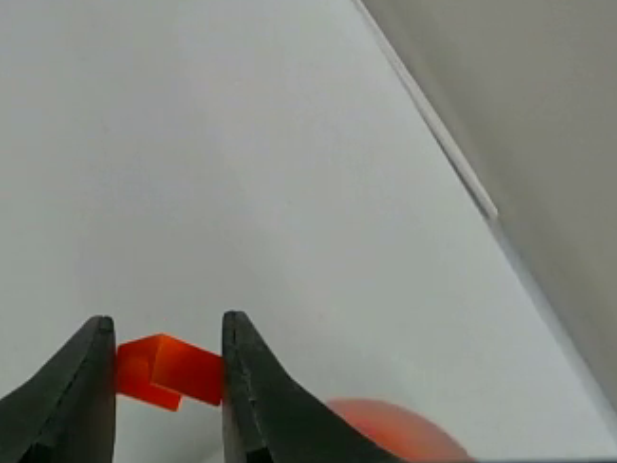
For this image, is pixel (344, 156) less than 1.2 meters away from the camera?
yep
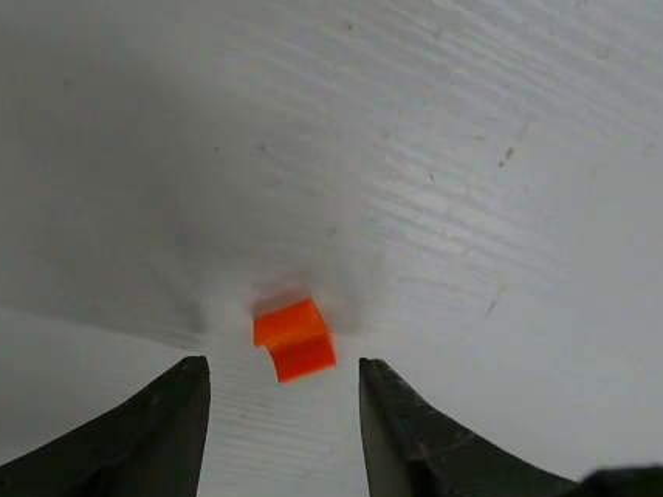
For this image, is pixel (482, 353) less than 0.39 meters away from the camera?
yep
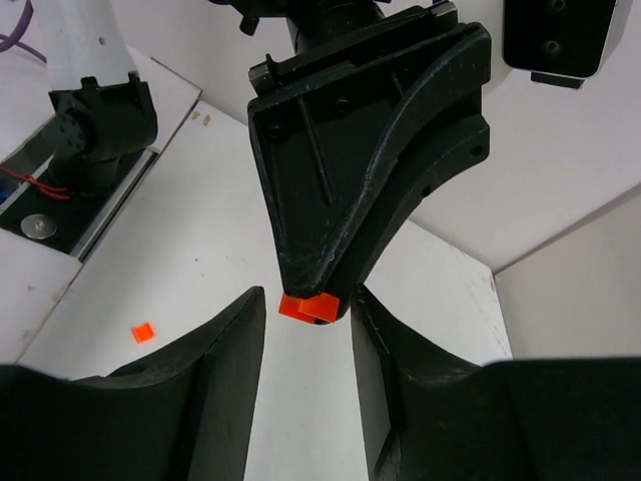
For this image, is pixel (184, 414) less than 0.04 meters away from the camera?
nope
